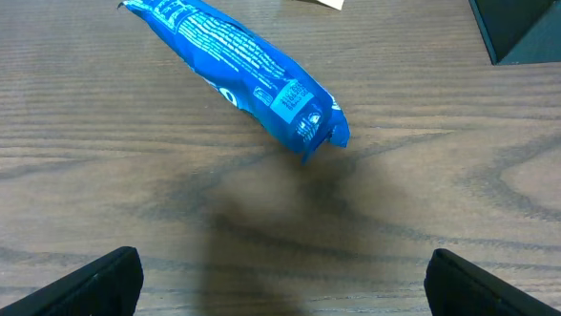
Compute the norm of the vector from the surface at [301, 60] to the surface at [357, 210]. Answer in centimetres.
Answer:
12.2 cm
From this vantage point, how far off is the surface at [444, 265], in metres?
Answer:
0.085 m
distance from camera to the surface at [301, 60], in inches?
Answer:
9.5 in
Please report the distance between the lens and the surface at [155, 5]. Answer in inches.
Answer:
8.4 in
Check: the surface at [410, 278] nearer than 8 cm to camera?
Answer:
nope
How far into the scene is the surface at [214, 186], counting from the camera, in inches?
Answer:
8.1 in
